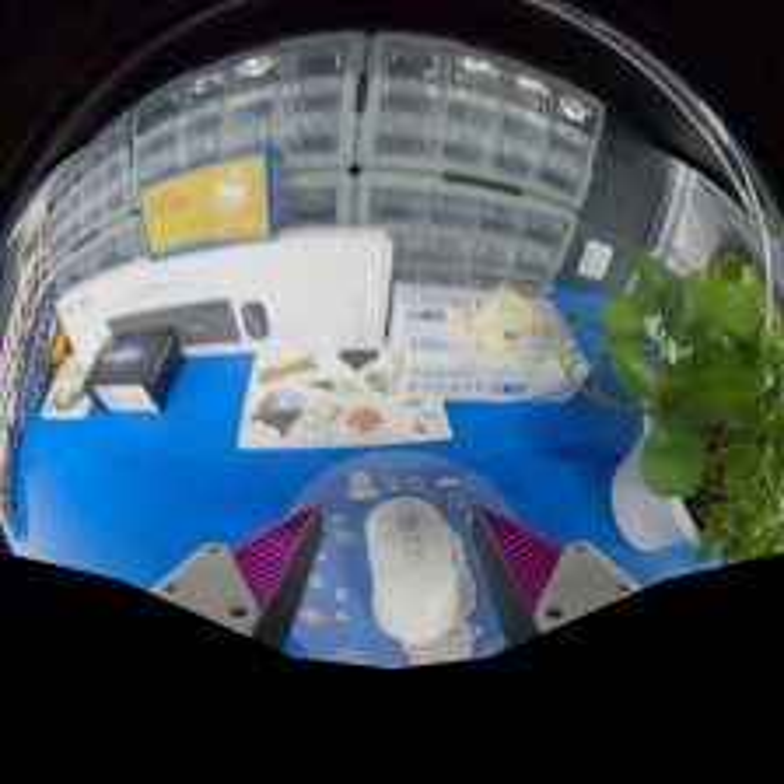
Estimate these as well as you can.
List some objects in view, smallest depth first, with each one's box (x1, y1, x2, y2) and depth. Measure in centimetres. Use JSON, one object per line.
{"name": "white computer mouse", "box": [364, 497, 458, 644], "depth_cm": 16.3}
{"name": "blue mouse pad", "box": [287, 452, 514, 665], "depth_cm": 17.3}
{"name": "yellow box", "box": [144, 150, 284, 259], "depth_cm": 20.3}
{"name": "clear plastic drawer cabinet", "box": [284, 172, 354, 228], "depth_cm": 27.2}
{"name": "white keyboard box", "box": [60, 228, 392, 364], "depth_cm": 29.0}
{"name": "white sticker sheet", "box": [238, 350, 452, 452], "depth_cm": 30.9}
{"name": "clear plastic drawer cabinet", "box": [354, 172, 578, 298], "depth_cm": 31.9}

